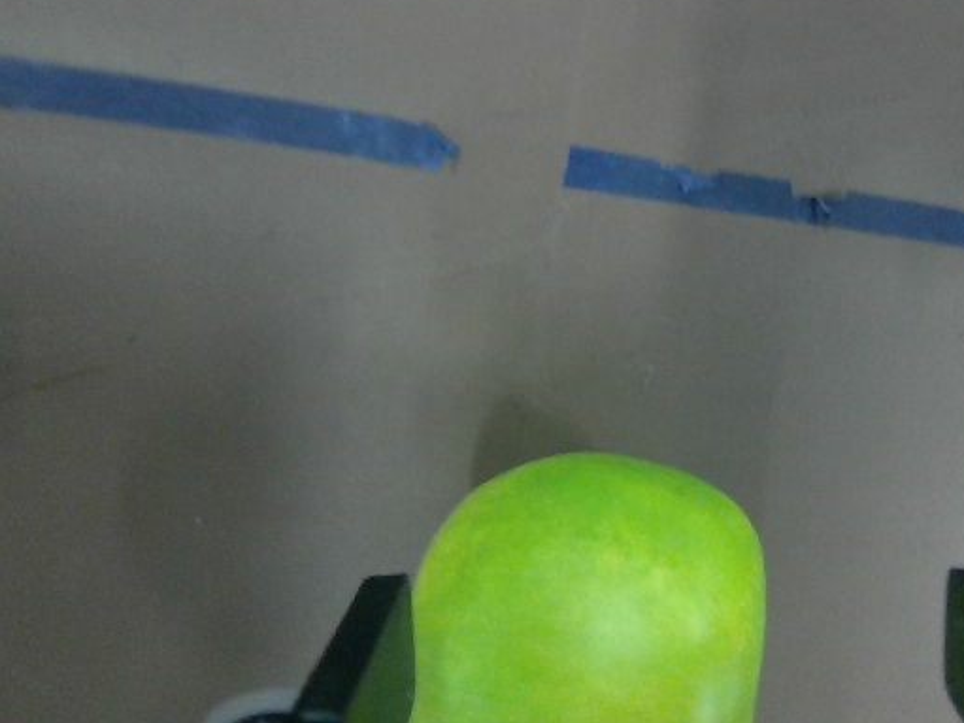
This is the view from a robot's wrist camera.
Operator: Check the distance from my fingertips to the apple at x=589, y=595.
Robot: About 1.6 centimeters.
